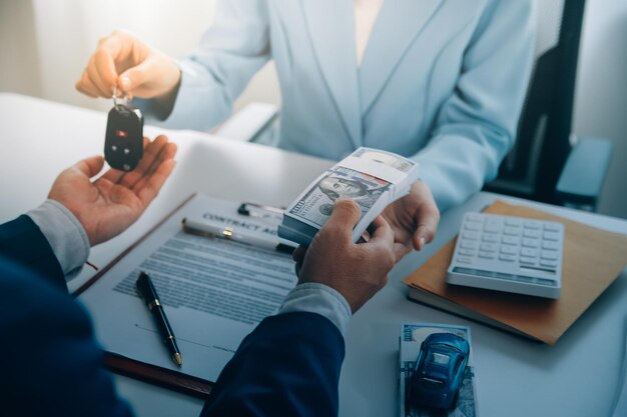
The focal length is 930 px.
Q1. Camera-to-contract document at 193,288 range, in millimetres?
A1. 957 millimeters

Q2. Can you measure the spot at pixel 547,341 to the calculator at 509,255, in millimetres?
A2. 116 millimeters

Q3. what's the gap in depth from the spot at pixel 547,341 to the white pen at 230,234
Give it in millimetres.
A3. 145 millimeters

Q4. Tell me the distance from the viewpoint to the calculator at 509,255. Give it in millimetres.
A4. 975 millimeters

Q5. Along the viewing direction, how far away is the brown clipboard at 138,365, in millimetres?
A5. 865 millimeters

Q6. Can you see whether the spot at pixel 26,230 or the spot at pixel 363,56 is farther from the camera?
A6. The spot at pixel 363,56

